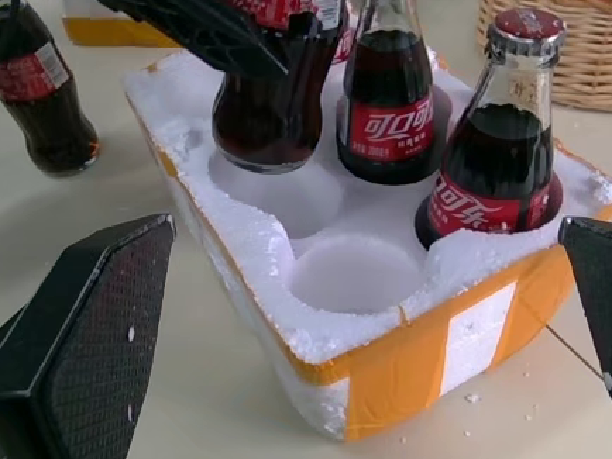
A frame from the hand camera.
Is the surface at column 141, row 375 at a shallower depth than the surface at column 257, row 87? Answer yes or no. Yes.
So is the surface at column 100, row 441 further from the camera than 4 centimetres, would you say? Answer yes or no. Yes.
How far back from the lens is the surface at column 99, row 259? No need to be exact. Roughly 7 centimetres.
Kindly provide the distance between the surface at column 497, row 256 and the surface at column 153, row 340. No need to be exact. Roughly 18 centimetres.
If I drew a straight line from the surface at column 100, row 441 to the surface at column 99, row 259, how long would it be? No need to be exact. Roughly 2 centimetres.
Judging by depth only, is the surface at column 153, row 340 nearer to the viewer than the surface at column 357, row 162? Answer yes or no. Yes.
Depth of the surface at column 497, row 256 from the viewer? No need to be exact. Roughly 24 centimetres.
